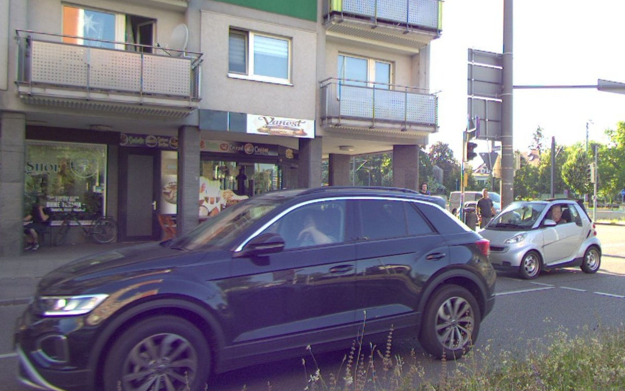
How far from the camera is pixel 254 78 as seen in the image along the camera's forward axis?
46.8 ft

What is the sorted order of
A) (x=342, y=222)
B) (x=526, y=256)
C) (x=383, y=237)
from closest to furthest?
(x=383, y=237) → (x=342, y=222) → (x=526, y=256)

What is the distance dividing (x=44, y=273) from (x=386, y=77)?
37.4ft

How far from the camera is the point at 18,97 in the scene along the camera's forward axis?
39.3 feet

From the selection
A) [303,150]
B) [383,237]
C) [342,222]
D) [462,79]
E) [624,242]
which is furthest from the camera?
[462,79]

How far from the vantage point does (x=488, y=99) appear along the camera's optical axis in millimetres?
19136

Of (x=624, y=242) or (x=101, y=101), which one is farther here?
(x=624, y=242)

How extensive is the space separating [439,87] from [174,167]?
810 cm

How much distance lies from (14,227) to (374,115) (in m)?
9.30

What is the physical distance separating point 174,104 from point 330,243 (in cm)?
968

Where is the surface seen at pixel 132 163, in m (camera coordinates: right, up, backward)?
(-5.21, 0.91, -15.75)

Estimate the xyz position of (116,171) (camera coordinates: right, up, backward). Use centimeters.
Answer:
(-562, 67, -1561)

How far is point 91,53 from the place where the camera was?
1181 centimetres

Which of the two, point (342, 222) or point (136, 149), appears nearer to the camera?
point (342, 222)

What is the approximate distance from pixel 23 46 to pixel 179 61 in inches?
137

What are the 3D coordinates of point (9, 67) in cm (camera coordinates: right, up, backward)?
(-641, 262, -1174)

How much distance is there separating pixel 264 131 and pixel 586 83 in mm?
13774

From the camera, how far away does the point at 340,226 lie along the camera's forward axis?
15.3 ft

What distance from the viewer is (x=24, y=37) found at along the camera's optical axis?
1155 centimetres

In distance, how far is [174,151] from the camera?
14.1 metres

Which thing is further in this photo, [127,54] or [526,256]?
[127,54]

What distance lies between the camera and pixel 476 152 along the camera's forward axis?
18817 millimetres

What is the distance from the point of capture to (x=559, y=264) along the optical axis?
11.1 metres
